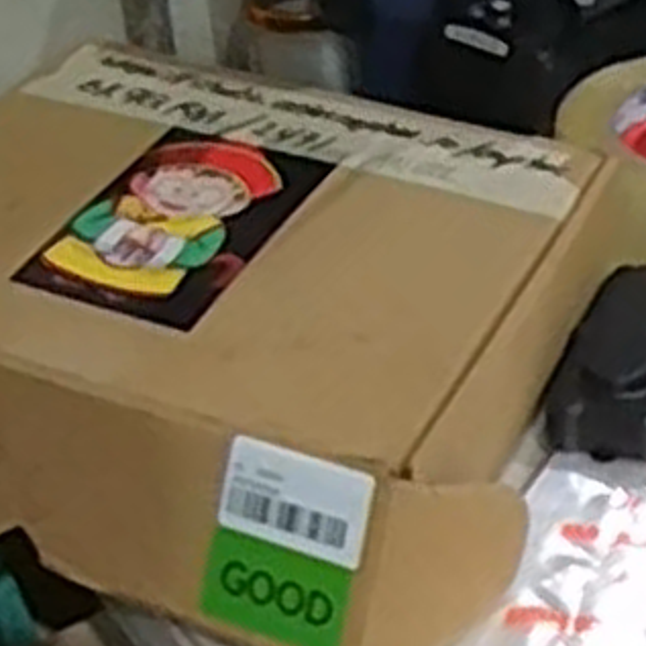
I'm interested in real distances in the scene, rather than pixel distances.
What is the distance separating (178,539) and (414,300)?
115 millimetres

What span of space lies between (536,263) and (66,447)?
0.592ft

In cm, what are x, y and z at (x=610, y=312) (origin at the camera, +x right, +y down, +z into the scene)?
(11.7, -0.4, 58.3)

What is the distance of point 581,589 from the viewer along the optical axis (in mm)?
498

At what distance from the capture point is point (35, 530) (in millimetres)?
508

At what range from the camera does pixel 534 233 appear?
539mm

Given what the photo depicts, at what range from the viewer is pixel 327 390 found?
475 mm

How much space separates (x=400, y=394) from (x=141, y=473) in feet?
0.300

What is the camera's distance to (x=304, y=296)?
51.5cm

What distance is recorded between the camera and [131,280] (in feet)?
1.727

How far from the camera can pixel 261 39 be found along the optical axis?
28.42 inches

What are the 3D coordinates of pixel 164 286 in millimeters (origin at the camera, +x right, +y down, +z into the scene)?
(-58, -14, 525)

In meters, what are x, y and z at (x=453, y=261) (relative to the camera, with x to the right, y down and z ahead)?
(0.048, -0.023, 0.523)

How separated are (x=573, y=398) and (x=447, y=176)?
102 mm

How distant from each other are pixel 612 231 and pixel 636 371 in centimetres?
7.6

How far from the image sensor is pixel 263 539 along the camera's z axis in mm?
465

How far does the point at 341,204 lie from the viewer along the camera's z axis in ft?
1.827

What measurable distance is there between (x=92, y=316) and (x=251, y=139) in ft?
0.416

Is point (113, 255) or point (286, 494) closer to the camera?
point (286, 494)
